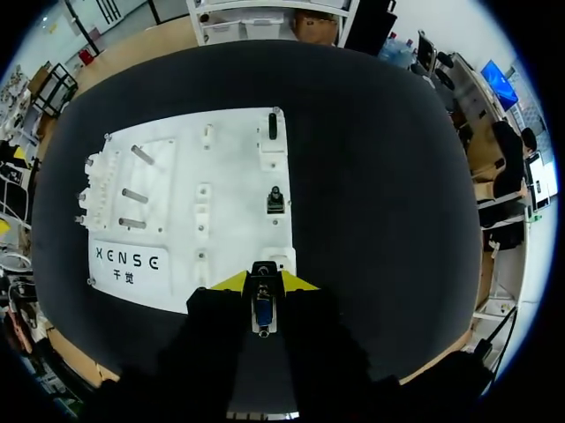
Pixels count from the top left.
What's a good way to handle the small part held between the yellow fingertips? Grip it gently and keep it straight.
What's the camera's distance to the spot at pixel <418, 229>, in cm? No need to be exact. 20
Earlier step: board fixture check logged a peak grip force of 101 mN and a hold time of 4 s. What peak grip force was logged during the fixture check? The logged peak grip force was 101 mN.
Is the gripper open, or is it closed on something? The gripper is closed on a small dark object.
Which lies at a shorter distance from the camera: the spot at pixel <176, 271> or the spot seen at <261, 310>? spot seen at <261, 310>
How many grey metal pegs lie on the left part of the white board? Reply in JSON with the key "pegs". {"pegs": 3}
